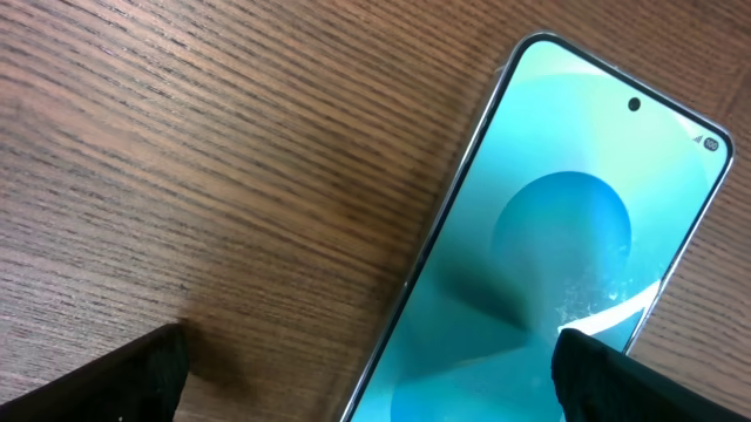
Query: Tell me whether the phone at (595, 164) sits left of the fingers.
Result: No
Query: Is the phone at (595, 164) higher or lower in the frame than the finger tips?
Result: Higher
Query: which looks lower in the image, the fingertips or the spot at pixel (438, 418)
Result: The spot at pixel (438, 418)
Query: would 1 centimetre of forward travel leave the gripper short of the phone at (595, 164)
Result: Yes
